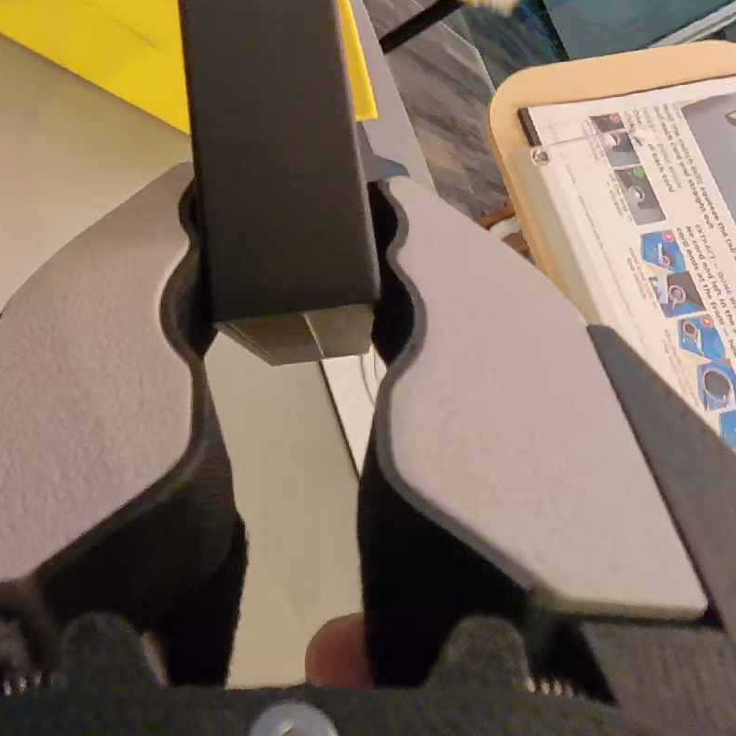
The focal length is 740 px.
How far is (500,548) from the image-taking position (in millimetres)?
72

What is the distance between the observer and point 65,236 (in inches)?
13.64

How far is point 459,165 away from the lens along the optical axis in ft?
10.805

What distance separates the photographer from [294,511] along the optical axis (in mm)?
438

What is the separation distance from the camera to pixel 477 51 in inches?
174.95

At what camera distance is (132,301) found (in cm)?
9.1

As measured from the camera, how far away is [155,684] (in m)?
0.059
